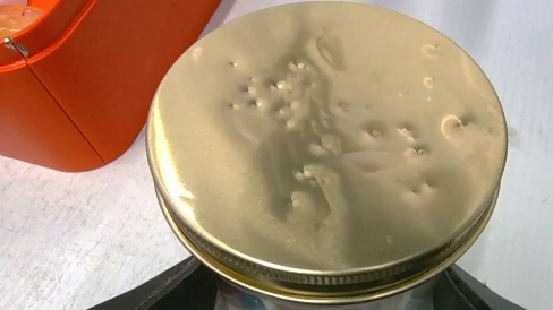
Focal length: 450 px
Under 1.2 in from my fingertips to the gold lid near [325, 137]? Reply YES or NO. NO.
